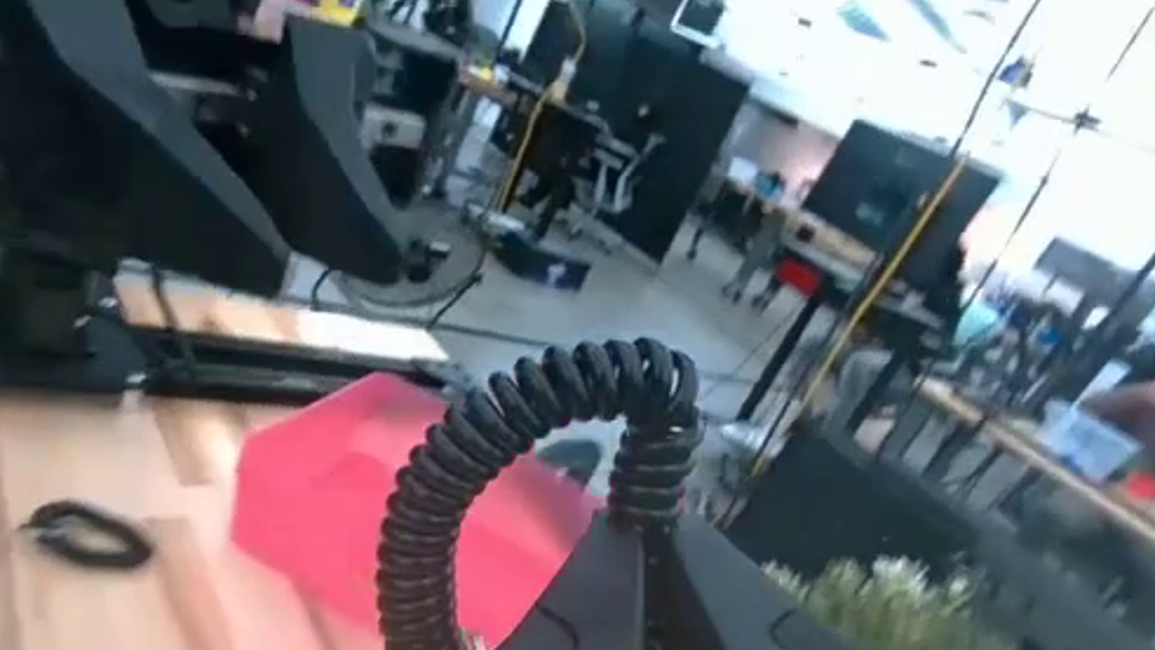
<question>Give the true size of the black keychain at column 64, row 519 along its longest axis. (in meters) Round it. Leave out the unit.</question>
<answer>0.06</answer>
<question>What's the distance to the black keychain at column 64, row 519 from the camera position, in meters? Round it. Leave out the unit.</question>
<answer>0.41</answer>
